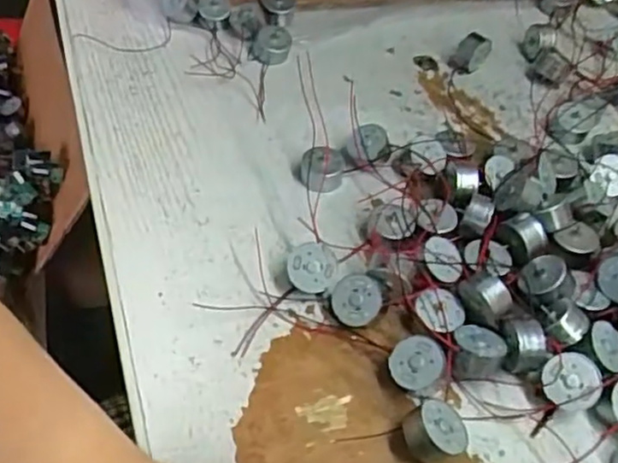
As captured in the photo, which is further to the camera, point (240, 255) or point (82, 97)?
point (82, 97)

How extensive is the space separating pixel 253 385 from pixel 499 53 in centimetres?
30.9

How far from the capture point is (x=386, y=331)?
31.0 centimetres

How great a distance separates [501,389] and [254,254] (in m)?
0.132

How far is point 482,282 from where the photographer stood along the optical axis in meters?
0.302

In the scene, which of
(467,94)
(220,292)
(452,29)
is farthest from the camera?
(452,29)

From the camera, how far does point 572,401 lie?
28.3 cm

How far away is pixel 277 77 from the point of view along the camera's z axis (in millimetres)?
427

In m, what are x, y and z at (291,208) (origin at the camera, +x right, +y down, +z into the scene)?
(-0.009, -0.012, 0.355)

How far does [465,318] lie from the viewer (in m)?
0.303

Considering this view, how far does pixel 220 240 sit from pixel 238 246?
0.010 meters

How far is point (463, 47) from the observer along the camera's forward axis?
0.445 meters

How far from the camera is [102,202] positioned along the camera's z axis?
0.342 metres

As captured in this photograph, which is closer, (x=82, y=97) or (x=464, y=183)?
(x=464, y=183)

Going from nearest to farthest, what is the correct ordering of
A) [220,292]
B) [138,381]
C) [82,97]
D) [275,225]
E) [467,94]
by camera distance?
[138,381] → [220,292] → [275,225] → [82,97] → [467,94]

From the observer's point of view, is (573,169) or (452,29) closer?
(573,169)

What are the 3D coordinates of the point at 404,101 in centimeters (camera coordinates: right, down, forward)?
(6.2, -8.4, 42.5)

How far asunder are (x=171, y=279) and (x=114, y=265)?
3.0 centimetres

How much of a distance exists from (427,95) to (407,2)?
10.3 cm

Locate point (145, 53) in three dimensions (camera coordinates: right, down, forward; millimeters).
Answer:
(-106, -116, 422)

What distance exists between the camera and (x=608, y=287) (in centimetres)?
31.7

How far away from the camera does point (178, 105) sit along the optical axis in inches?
15.76

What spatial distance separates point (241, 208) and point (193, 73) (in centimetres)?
11.7
